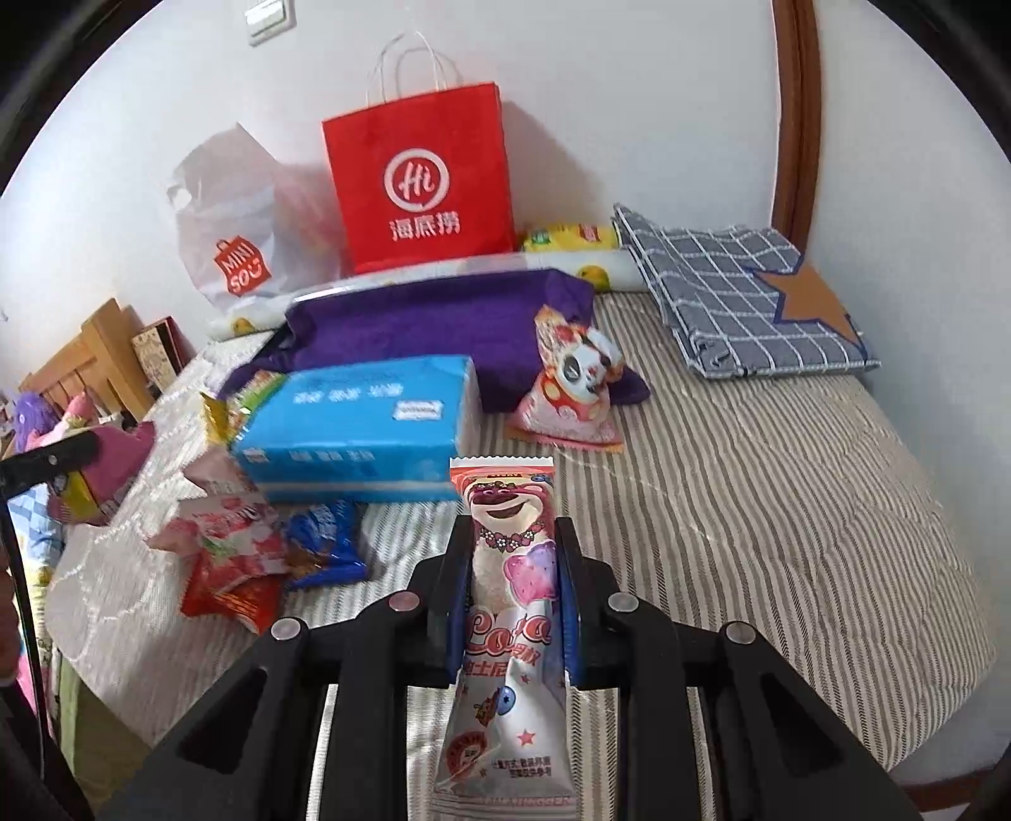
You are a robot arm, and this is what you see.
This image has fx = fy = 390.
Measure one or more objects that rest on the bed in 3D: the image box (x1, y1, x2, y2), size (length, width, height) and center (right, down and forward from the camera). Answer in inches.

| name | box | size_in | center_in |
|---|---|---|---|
| blue snack packet | [284, 500, 368, 589] | [2.1, 2.0, 0.7] | [-4.2, 3.2, 7.9] |

